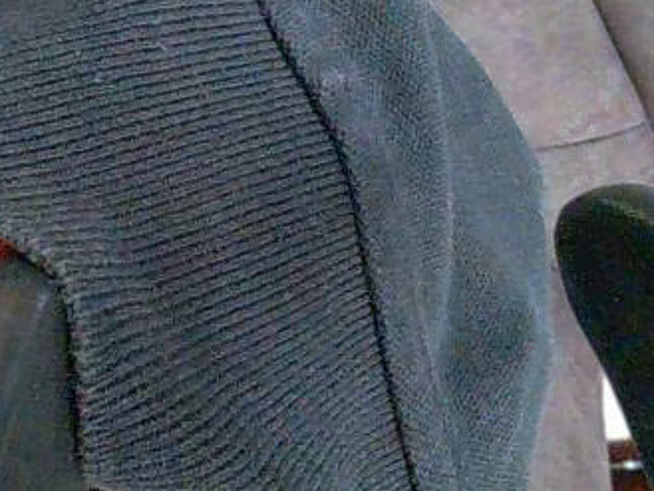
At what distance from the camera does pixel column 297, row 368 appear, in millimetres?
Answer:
95
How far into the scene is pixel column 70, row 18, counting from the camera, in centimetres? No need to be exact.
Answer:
9
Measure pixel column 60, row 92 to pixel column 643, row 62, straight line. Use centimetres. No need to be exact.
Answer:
101
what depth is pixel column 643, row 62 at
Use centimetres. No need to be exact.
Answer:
100
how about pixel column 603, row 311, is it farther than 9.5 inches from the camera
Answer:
no
